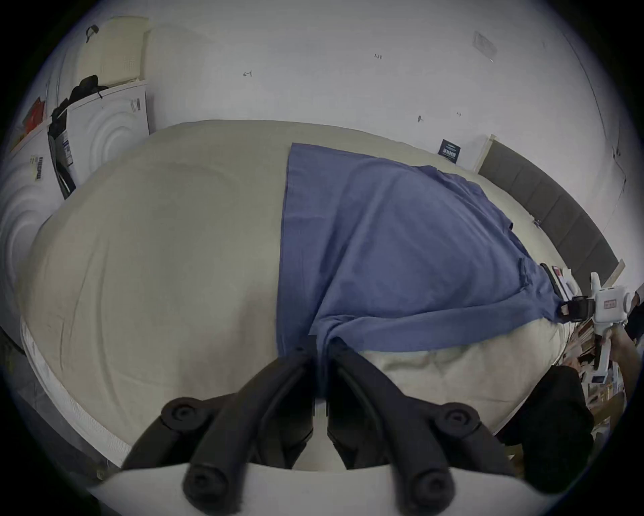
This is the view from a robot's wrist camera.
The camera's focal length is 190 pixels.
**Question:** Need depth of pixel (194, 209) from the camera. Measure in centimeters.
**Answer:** Looks like 21.1 centimeters.

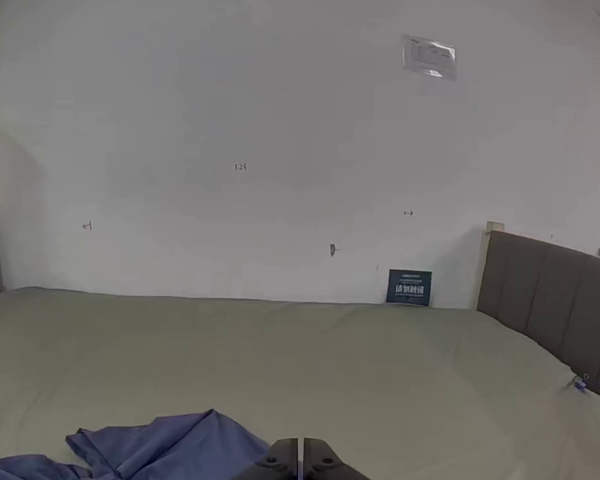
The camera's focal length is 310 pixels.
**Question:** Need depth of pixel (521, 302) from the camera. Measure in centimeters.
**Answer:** Looks like 77.3 centimeters.

